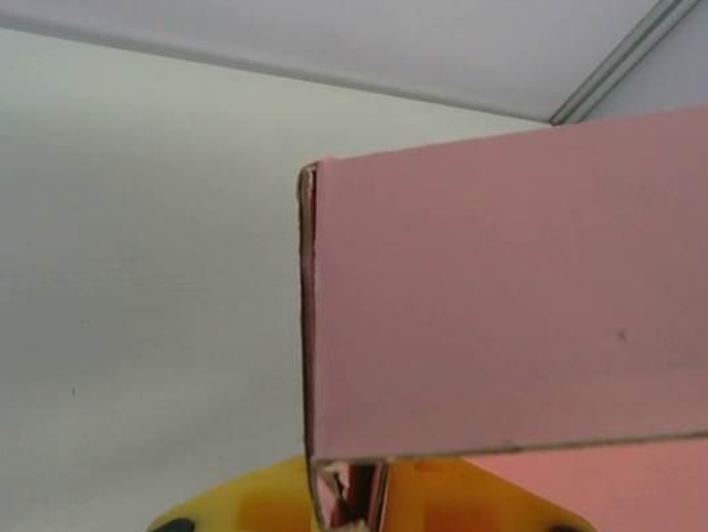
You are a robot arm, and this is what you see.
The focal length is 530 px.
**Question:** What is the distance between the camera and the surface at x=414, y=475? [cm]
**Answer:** 7.7cm

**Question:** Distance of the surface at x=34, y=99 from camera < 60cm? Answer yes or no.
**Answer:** yes

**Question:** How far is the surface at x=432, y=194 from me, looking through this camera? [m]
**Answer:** 0.075m

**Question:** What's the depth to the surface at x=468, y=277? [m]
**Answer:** 0.067m

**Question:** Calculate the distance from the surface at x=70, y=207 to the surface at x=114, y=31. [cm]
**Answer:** 18.3cm

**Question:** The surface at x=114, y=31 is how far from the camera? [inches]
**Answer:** 15.7in

